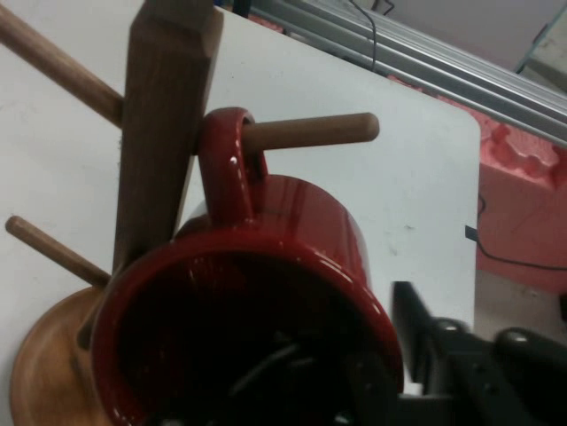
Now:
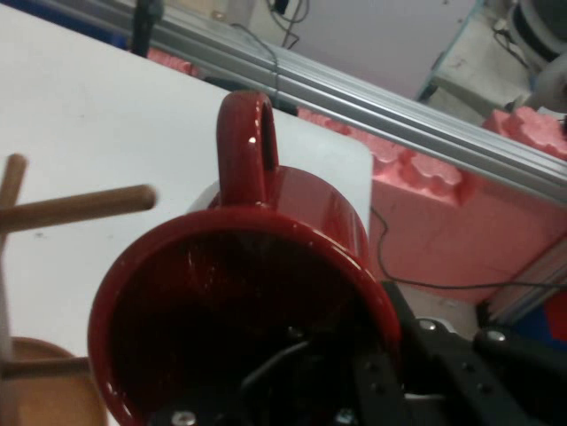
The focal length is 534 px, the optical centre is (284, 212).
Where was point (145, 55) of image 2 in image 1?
[247, 17]
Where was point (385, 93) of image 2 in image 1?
[487, 64]
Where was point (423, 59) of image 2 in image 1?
[526, 31]
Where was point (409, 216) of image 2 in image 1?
[498, 198]
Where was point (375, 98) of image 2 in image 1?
[476, 68]
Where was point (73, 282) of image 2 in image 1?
hidden
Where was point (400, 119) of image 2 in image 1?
[502, 92]
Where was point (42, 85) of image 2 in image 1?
hidden
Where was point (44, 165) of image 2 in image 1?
hidden
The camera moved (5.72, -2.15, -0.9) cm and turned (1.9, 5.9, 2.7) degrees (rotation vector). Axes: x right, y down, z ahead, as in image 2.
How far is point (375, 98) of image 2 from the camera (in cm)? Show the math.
In image 1: (476, 68)
Lens distortion: small
Without the rotation = (476, 68) rotated by (-1.9, -5.9, -2.7) degrees = (408, 84)
Shift in x = 408 - 375 = 33 px
Pixels from centre = 408 - 284 = 124 px
Depth = (focal length * move right - pixels from centre * move ahead) / shift = (534 * 5.72 - 124 * (-0.9)) / 33 = (3054.48 - (-111.6)) / 33 = 3166.08 / 33 = 95.9 cm
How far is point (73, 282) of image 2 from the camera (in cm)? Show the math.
In image 1: hidden, so can't triangulate
Depth ~ 49.8 cm
